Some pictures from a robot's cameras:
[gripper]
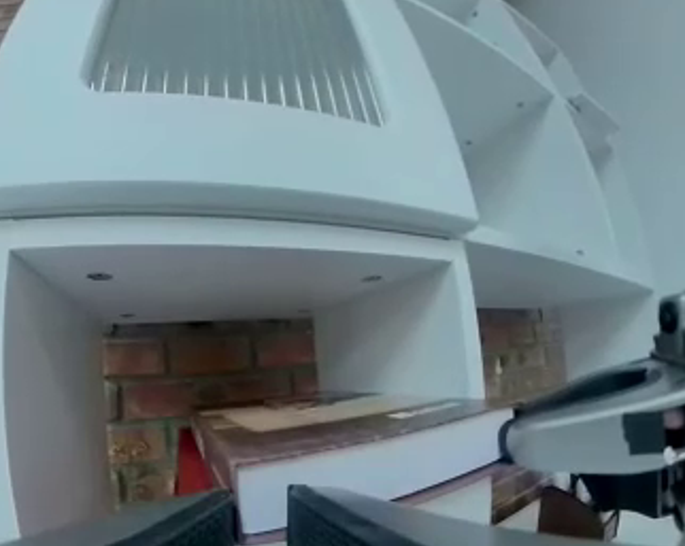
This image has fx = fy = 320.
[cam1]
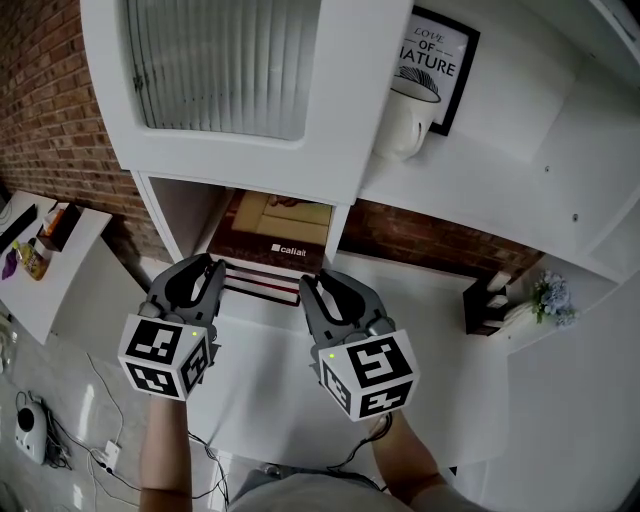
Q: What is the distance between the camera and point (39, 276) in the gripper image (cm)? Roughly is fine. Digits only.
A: 13
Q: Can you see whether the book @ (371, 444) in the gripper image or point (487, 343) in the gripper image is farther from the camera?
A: point (487, 343) in the gripper image
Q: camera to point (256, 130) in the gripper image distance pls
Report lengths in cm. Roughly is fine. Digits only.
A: 16
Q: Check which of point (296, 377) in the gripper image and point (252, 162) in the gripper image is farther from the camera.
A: point (296, 377) in the gripper image
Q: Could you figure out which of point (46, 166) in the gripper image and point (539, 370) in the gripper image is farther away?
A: point (539, 370) in the gripper image
